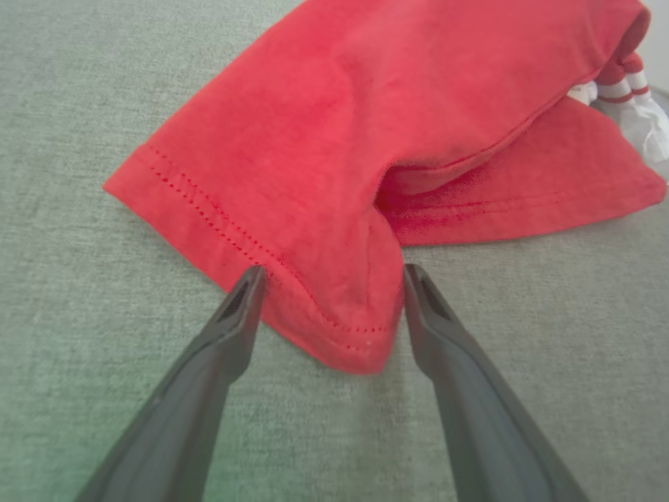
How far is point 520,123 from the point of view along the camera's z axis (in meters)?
0.137

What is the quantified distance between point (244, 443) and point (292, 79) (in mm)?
121

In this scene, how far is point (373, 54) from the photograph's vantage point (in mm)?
126

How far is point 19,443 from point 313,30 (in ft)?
0.517

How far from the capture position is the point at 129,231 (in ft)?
0.344

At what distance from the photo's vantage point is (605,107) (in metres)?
0.186

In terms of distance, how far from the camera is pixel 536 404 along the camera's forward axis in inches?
4.19

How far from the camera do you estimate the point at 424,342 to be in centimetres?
8.4

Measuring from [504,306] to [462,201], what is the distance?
45 millimetres

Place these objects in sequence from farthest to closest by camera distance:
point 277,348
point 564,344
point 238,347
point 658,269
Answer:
point 658,269
point 564,344
point 277,348
point 238,347

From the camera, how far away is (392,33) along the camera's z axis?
126 millimetres

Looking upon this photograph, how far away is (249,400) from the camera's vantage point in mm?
88

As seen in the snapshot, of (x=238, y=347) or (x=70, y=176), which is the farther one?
(x=70, y=176)

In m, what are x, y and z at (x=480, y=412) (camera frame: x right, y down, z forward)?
(0.028, 0.031, 0.063)

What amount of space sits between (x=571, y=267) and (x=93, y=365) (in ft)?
0.590

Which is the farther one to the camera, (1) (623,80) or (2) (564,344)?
(1) (623,80)

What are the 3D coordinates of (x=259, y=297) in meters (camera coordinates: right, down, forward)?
(-0.021, 0.013, 0.094)

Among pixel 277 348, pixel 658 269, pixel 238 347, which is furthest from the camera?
pixel 658 269

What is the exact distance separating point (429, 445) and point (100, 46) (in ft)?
0.687

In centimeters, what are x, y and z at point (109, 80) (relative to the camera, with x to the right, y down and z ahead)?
(-9.4, -7.2, 13.8)

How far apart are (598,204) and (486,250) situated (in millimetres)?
75

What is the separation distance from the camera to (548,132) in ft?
0.520

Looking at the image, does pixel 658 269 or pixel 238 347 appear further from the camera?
pixel 658 269
